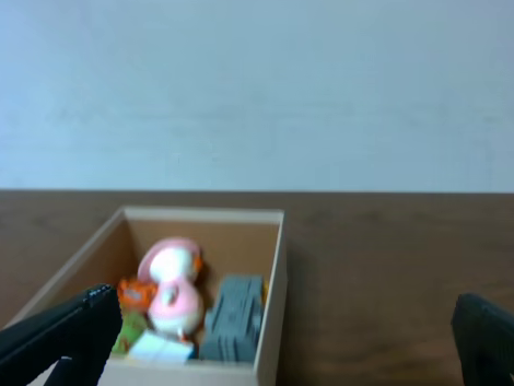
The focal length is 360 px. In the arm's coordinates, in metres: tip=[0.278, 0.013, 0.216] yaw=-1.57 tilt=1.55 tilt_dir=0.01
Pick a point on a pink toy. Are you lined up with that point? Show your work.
Pink toy: pixel (171, 265)
Going straight down, the gripper lands: below the picture
Gap right in the picture ≈ -0.135 m
Gap up in the picture ≈ 0.228 m
Picture right, in the arm's axes = (cos(yaw), sin(yaw)) = (cos(-1.57), sin(-1.57)) = (0.001, -1.000)
Picture up, in the arm's axes = (-sin(yaw), cos(yaw)) = (1.000, 0.001)
Move = gap right × picture right + gap up × picture up = -0.135 × (0.001, -1.000) + 0.228 × (1.000, 0.001) = (0.228, 0.135) m
New position = tip + move = (0.278, 0.013) + (0.228, 0.135) = (0.506, 0.148) m
Distance to move = √(0.228² + 0.135²) = 0.265 m
Lined up (within 0.02 m)? 0.265 ≥ 0.02, so no
